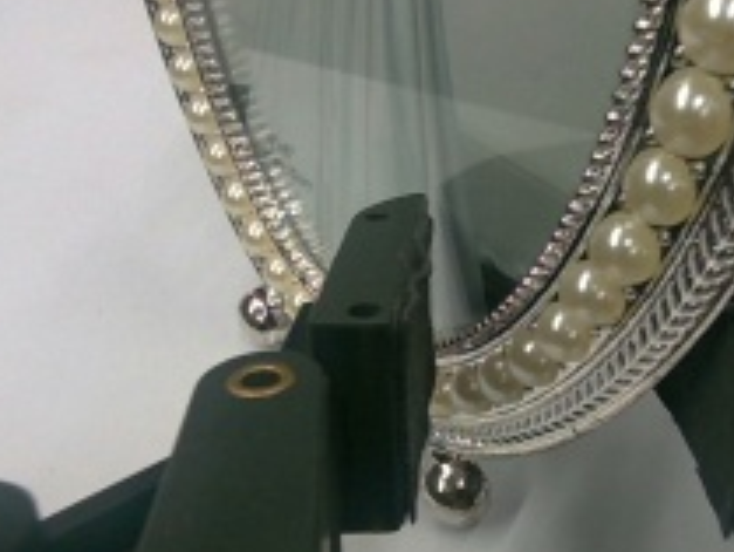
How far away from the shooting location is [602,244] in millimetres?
74

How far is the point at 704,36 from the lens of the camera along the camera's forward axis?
60 mm

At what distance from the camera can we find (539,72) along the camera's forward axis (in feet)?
0.282

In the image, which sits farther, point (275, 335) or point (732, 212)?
point (275, 335)

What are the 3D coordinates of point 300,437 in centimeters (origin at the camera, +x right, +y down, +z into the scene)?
(-0.6, 1.4, 6.9)

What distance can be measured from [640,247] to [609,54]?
0.071 feet

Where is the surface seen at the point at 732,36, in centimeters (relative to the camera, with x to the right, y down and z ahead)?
(3.0, -2.0, 5.9)

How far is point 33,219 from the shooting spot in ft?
0.688

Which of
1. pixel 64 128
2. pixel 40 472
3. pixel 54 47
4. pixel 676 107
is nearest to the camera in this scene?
pixel 676 107

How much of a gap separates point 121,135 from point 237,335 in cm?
8.8

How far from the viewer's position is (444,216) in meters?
0.104

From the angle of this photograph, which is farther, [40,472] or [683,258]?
[40,472]

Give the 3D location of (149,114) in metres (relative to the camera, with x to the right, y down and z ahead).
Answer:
(-0.060, -0.045, 0.228)

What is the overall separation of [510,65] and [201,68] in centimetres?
7.4

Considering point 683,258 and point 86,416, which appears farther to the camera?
point 86,416

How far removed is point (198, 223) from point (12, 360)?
0.050m

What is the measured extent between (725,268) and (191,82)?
0.363ft

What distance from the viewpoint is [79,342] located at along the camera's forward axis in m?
0.177

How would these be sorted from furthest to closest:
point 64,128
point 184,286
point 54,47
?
1. point 54,47
2. point 64,128
3. point 184,286

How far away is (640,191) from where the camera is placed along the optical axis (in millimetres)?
69

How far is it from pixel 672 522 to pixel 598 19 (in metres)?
0.080

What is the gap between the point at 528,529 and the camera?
0.400ft

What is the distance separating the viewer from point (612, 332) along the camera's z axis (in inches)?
3.06
